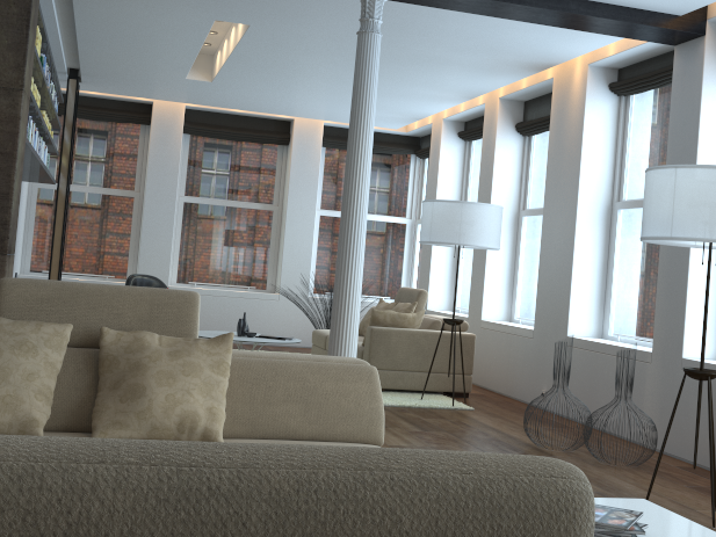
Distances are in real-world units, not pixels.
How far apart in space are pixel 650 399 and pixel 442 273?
5374 millimetres

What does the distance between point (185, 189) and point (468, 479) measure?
13.0 meters

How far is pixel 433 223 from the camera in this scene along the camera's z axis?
8.59m

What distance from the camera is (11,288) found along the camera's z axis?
13.4 feet

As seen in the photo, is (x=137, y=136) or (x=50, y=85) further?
(x=137, y=136)

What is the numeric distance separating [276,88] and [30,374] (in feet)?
25.7

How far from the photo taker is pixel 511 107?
1069 centimetres

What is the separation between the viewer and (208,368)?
401cm

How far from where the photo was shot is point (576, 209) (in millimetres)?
8680

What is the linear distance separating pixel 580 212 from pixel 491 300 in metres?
2.21

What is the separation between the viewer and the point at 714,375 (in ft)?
16.6

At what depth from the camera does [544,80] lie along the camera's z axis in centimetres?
954

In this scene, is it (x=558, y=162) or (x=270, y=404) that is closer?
(x=270, y=404)

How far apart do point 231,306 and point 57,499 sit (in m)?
12.8

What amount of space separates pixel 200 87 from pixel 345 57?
2.93 meters

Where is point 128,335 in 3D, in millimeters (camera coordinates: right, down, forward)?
(-897, 262, 4074)

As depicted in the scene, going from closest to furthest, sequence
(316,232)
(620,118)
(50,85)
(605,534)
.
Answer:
(605,534) → (620,118) → (50,85) → (316,232)

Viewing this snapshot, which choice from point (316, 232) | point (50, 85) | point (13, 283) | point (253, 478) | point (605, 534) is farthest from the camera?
point (316, 232)

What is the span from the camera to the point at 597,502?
14.4 feet

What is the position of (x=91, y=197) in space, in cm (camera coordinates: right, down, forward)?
(-341, -91, 1329)

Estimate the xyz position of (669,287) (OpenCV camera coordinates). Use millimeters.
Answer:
(2184, 130, 7157)

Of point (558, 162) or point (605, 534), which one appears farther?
point (558, 162)

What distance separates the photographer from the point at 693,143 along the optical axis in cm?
699
